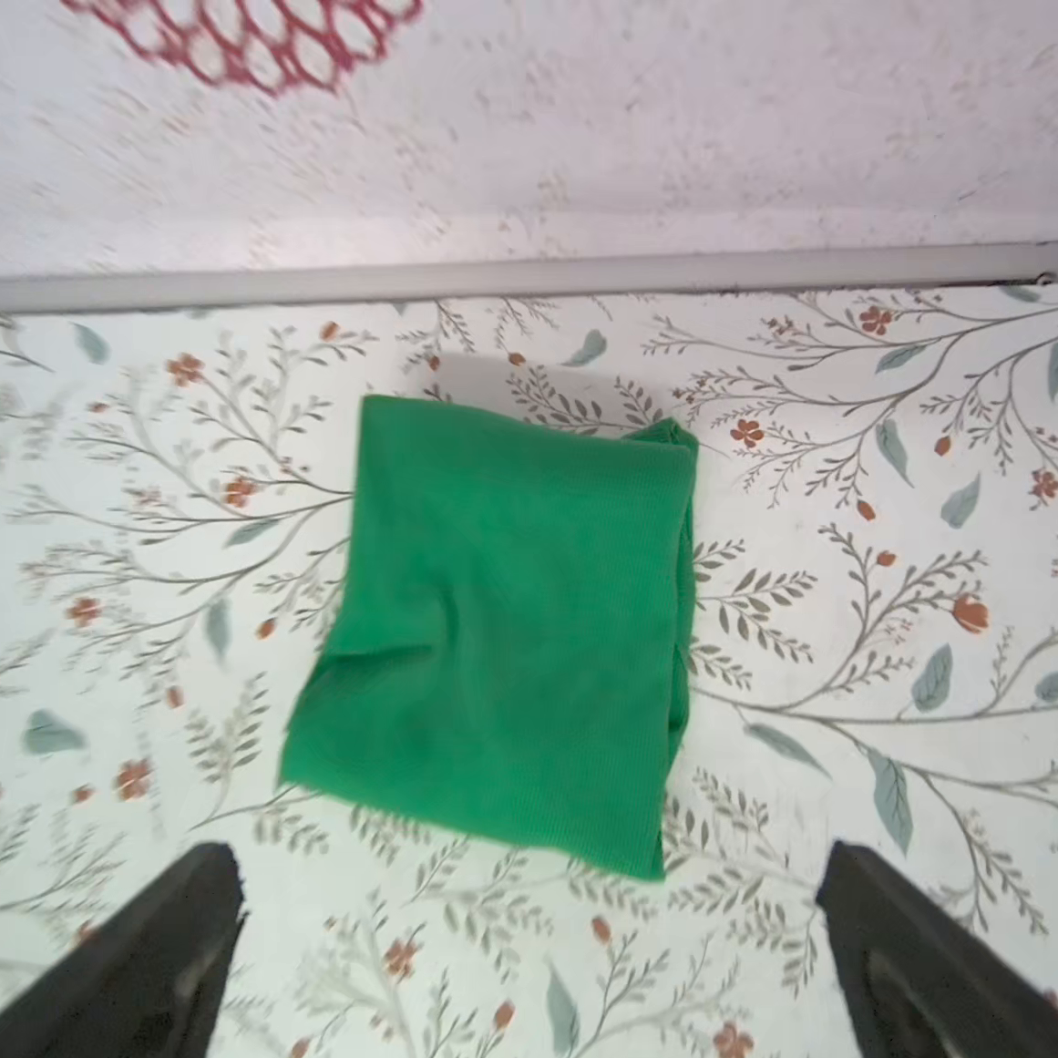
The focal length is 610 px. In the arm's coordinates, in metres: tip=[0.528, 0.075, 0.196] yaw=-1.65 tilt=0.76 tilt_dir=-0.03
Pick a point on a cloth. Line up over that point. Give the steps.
Cloth: at (495, 693)
Spot straight below the gripper: (548, 787)
Gap right in the picture ≈ -0.021 m
Gap up in the picture ≈ 0.033 m
Picture right, in the arm's axes = (cos(yaw), sin(yaw)) = (cos(-1.65), sin(-1.65)) = (-0.079, -0.997)
Picture up, in the arm's axes = (-sin(yaw), cos(yaw)) = (0.997, -0.079)
Move = gap right × picture right + gap up × picture up = -0.021 × (-0.079, -0.997) + 0.033 × (0.997, -0.079) = (0.035, 0.018) m
Target = tip + move = (0.528, 0.075) + (0.035, 0.018) = (0.563, 0.093) m
Distance to move = √(0.035² + 0.018²) = 0.039 m
Lined up already (within 0.02 m)? 0.039 ≥ 0.02, so no
